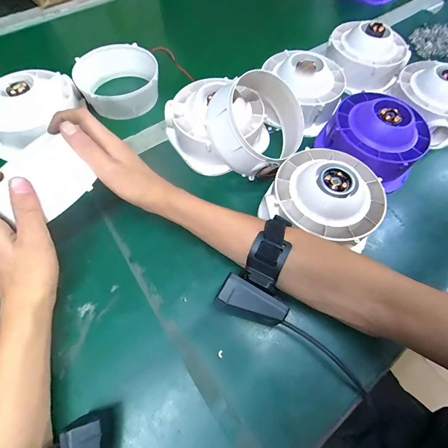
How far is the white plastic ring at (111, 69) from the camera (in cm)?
42.5
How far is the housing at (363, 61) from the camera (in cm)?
47.4
